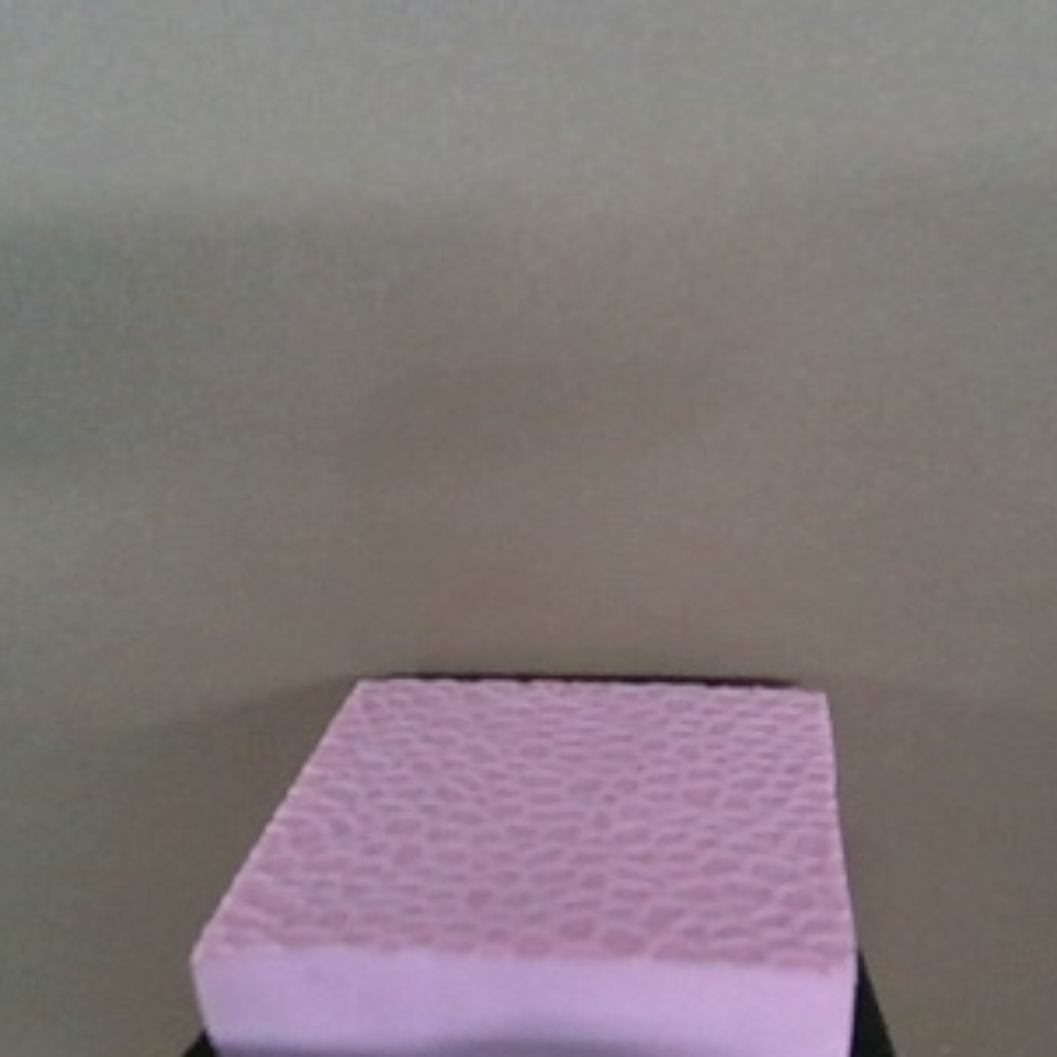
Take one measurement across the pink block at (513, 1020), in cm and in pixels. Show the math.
Real size ≈ 5.6 cm
Edges: (204, 1020), (848, 1020)
Apparent size = 848 − 204 = 644 px
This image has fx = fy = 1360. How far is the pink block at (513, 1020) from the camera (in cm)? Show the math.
Distance = focal length × real size / apparent size = 1360 × 5.6 / 644 = 11.8 cm
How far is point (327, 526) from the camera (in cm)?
16.8
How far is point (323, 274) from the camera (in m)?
0.157
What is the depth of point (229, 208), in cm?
15.4
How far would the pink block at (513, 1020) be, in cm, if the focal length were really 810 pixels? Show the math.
Distance = focal length × real size / apparent size = 810 × 5.6 / 644 = 7.0 cm
